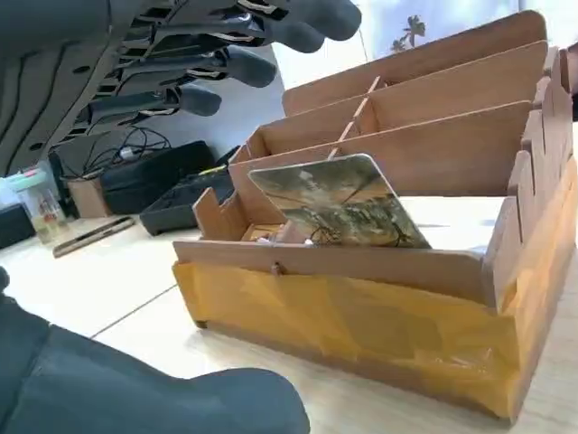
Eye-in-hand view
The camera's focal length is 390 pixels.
### how far away is point x=562, y=73 from the camera in this shot
about 20.3 cm

### how far away is point x=555, y=206 from the camera in this shot
about 19.5 cm

### how far away is point x=300, y=60 from the camera in this shot
about 50.2 cm

### how far away is point x=483, y=37 from the camera in this shot
about 22.9 cm

### how far away is point x=555, y=117 from the camera in this shot
about 19.2 cm

### how far away is point x=572, y=23 from the camera in this shot
about 59.9 cm

